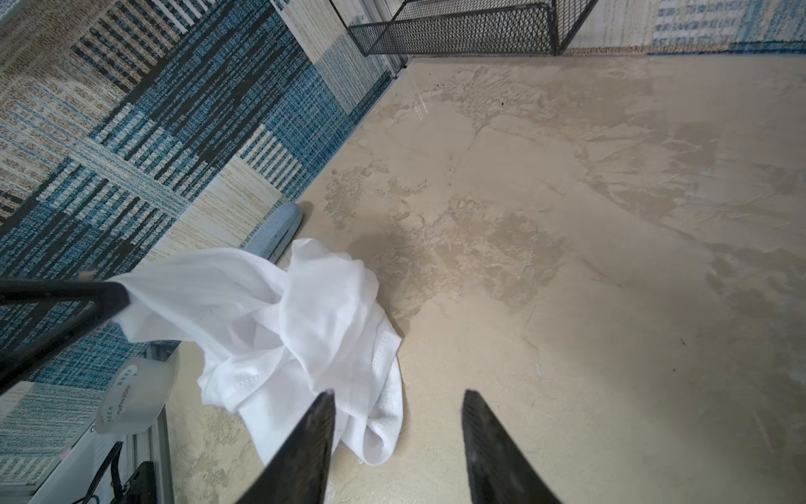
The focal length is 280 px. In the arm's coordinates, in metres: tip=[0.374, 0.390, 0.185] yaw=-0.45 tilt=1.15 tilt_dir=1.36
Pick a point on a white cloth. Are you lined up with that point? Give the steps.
White cloth: pixel (295, 333)
Going straight down, the gripper lands at: (499, 439)
Error right in the picture ≈ -0.117 m
Error up in the picture ≈ 0.063 m
Picture right, in the arm's axes = (cos(yaw), sin(yaw)) = (cos(-0.45), sin(-0.45)) = (0.900, -0.435)
Picture up, in the arm's axes = (-sin(yaw), cos(yaw)) = (0.435, 0.900)
Move = error right · picture right + error up · picture up = -0.117 · (0.900, -0.435) + 0.063 · (0.435, 0.900) = (-0.078, 0.108) m
Target = tip + move = (0.374, 0.390) + (-0.078, 0.108) = (0.296, 0.498) m
Distance to move = √((-0.078)² + 0.108²) = 0.133 m
Lined up (within 0.02 m)? 0.133 ≥ 0.02, so no
